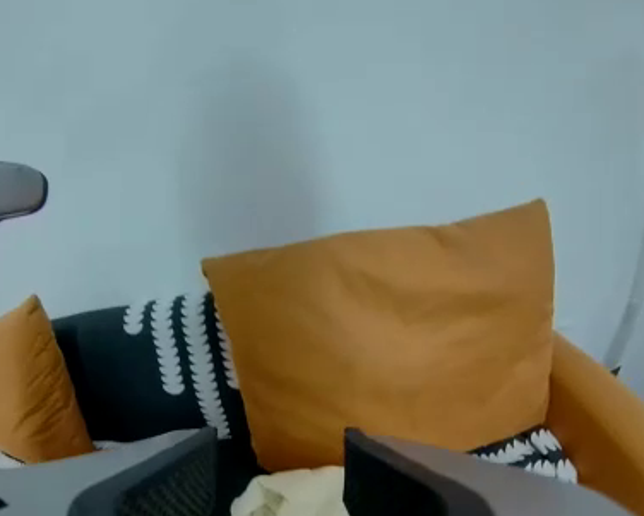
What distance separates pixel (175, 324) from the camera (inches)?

16.0 inches

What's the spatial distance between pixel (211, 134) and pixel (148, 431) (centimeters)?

57.8 centimeters

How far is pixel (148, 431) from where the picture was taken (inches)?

14.7 inches

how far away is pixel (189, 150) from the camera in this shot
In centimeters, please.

39.7 centimeters

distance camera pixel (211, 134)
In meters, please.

0.396 meters

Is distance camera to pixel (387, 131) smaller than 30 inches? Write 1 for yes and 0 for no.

1

